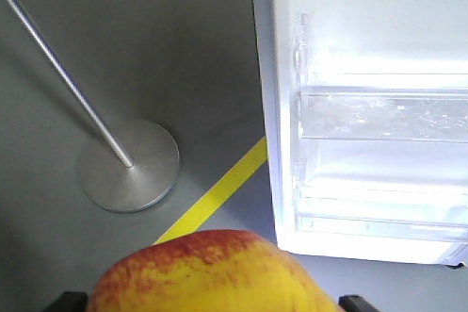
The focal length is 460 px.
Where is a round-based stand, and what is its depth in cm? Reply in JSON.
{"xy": [117, 188], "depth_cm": 123.9}
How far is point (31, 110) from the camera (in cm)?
141.5
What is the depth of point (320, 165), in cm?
64.8
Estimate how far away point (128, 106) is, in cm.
134.5
